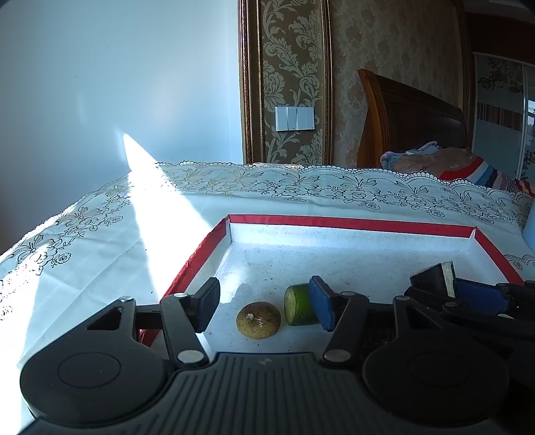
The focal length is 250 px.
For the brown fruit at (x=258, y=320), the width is three centimetres.
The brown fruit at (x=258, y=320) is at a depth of sixteen centimetres.
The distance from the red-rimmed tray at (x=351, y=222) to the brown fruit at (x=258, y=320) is sixteen centimetres.
